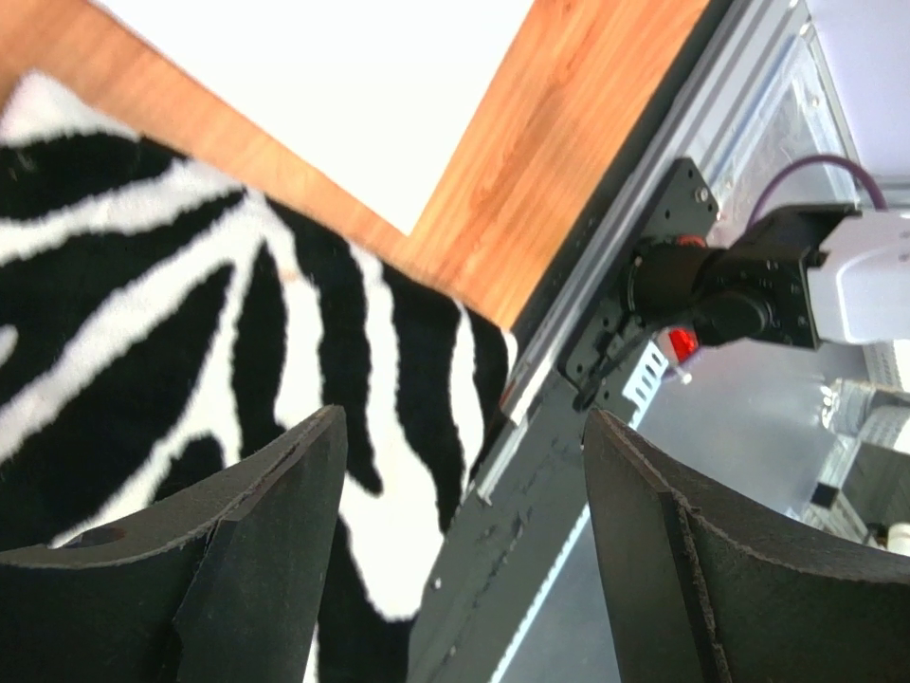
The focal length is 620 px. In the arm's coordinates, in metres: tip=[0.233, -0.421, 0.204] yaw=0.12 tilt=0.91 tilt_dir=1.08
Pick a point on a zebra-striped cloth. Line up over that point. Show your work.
Zebra-striped cloth: at (161, 314)
Where the gripper would land: (268, 342)
Error right in the image ≈ -0.042 m
Error up in the image ≈ 0.014 m
Image right, in the arm's axes = (cos(yaw), sin(yaw)) = (cos(0.12), sin(0.12)) = (0.993, 0.120)
Image up, in the arm's axes = (-sin(yaw), cos(yaw)) = (-0.120, 0.993)
Move = error right × image right + error up × image up = -0.042 × (0.993, 0.120) + 0.014 × (-0.120, 0.993) = (-0.043, 0.009) m
Goal = tip + move = (0.233, -0.421) + (-0.043, 0.009) = (0.190, -0.412) m
Distance to move = √((-0.043)² + 0.009²) = 0.044 m
Lined up already (within 0.02 m)? 0.044 ≥ 0.02, so no
